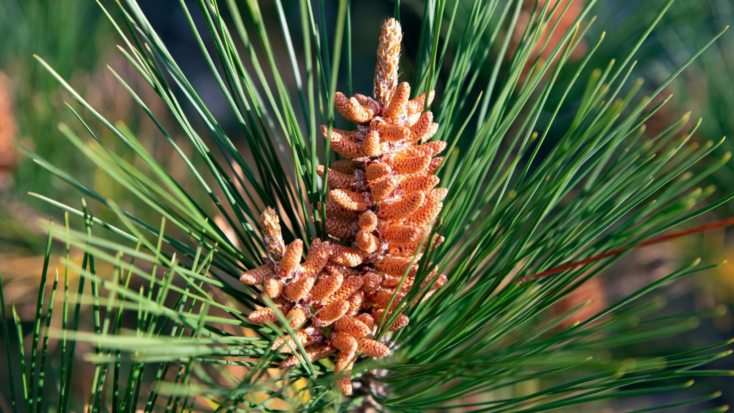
Measured from the camera, the pine bud at (387, 62) is 15cm away.
The camera is separated from the surface at (388, 84) by 15cm.
In this image, the depth of the surface at (547, 258) is roughly 15cm.
Relative to the camera, the surface at (614, 192) sits at a depth of 14cm.
The surface at (374, 108) appears at a camera distance of 15cm.
